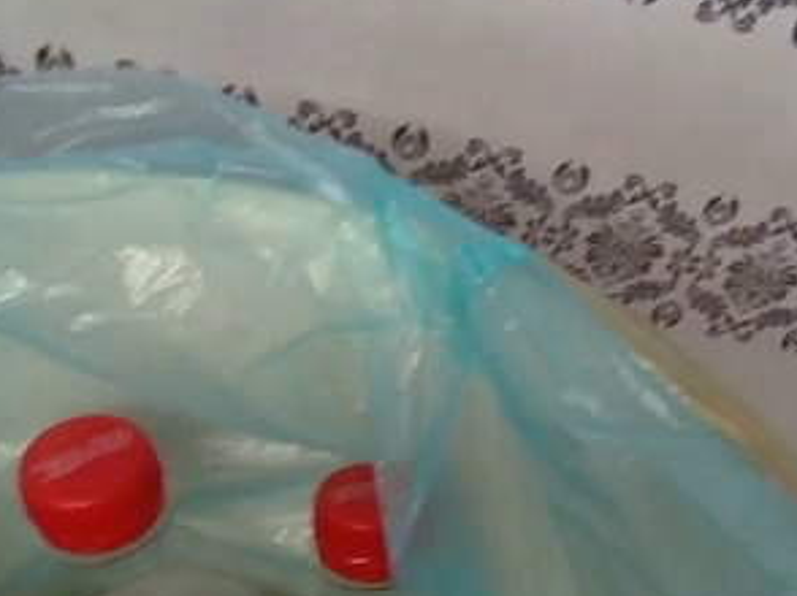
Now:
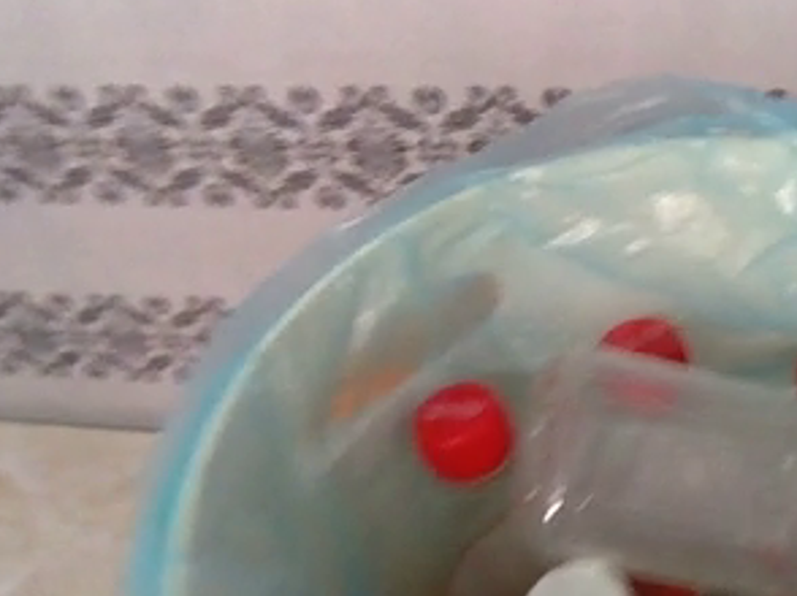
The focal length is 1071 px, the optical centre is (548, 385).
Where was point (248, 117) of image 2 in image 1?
out of view
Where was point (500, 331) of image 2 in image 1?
out of view
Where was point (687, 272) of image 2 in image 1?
[169, 361]
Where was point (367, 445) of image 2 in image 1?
out of view
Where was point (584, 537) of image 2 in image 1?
out of view
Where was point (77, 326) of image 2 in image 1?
out of view
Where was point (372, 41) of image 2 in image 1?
out of view
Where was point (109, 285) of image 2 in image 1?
out of view
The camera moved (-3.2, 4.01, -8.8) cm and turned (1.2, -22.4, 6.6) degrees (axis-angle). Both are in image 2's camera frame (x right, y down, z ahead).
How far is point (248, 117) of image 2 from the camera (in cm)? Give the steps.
Same point in image 1: out of view, so can't triangulate
Depth ~ 50.6 cm
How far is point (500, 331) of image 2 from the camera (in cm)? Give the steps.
Same point in image 1: out of view, so can't triangulate
Depth ~ 35.1 cm
